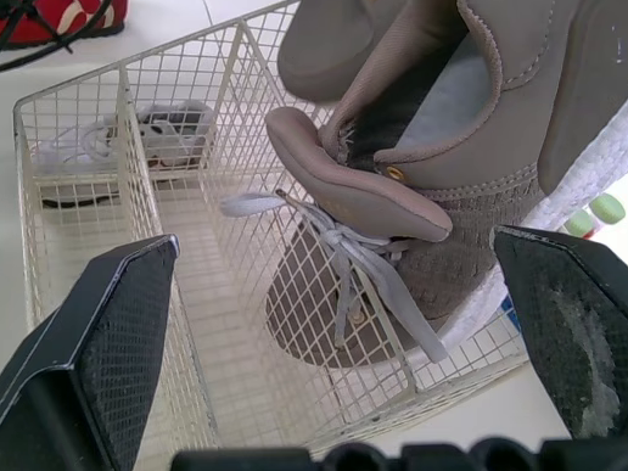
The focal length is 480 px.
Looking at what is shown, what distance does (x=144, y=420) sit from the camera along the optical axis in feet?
0.258

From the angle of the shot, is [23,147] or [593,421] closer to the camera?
[593,421]

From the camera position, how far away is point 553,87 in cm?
12.4

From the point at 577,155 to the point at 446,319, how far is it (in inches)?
2.91

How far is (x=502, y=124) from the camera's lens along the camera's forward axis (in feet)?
0.434

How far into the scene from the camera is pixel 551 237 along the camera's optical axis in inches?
3.38

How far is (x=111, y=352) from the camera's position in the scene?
0.067 metres

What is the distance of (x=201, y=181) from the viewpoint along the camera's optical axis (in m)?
0.406

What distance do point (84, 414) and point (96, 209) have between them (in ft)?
1.130

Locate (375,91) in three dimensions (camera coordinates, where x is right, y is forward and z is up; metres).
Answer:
(0.021, 0.169, 0.051)

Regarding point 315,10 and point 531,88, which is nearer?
point 531,88

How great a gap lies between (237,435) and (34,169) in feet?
0.765

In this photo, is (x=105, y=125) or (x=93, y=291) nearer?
(x=93, y=291)

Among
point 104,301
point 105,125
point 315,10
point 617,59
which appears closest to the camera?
point 104,301

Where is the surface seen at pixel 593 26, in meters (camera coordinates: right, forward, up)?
(0.070, 0.120, 0.052)

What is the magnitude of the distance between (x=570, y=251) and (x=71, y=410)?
7.9 centimetres

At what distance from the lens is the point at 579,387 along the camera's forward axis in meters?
0.076

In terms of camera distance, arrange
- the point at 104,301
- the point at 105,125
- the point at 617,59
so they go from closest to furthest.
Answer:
the point at 104,301 → the point at 617,59 → the point at 105,125

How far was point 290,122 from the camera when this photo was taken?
18.4cm

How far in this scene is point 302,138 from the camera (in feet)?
0.585

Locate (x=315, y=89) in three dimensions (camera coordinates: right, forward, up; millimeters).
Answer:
(0, 230, 71)

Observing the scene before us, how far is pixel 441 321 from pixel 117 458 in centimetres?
13.7

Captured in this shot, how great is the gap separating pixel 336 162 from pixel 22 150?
0.678 ft
